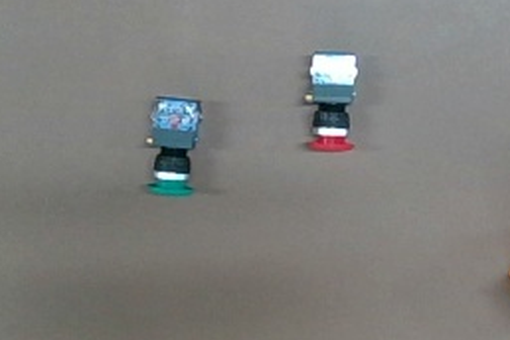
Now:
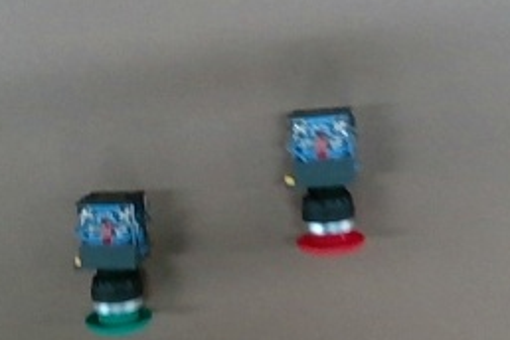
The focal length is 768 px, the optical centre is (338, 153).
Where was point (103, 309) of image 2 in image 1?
[162, 176]
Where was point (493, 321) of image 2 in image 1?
[435, 219]
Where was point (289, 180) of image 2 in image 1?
[308, 97]
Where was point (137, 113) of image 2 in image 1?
[206, 43]
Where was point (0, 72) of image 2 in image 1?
[113, 2]
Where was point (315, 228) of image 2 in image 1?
[321, 132]
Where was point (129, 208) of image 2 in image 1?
[193, 105]
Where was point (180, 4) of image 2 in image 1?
out of view
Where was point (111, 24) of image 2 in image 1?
out of view
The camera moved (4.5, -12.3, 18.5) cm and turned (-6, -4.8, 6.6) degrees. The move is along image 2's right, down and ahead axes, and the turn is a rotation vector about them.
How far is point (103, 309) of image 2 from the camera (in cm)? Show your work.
Match in image 1: (162, 176)
Lens distortion: small
Corrected for the turn = (162, 176) rotated by (6, 4.8, -6.6) degrees = (228, 112)
Disparity in y = 112 − 309 = -197 px
Pixels from centre = 112 − 153 = -41 px
Depth = (focal length × move down − pixels from centre × move ahead) / disparity = (768 × (-12.3) − (-41) × 18.5) / (-197) = (-9446.4 − (-758.5)) / (-197) = -8687.9 / (-197) = 44.1 cm
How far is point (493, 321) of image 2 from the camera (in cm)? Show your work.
Match in image 1: (435, 219)
Lens distortion: small
Corrected for the turn = (435, 219) rotated by (6, 4.8, -6.6) degrees = (503, 123)
Disparity in y = 123 − 321 = -198 px
Pixels from centre = 123 − 153 = -30 px
Depth = (focal length × move down − pixels from centre × move ahead) / disparity = (768 × (-12.3) − (-30) × 18.5) / (-198) = (-9446.4 − (-555)) / (-198) = -8891.4 / (-198) = 44.9 cm
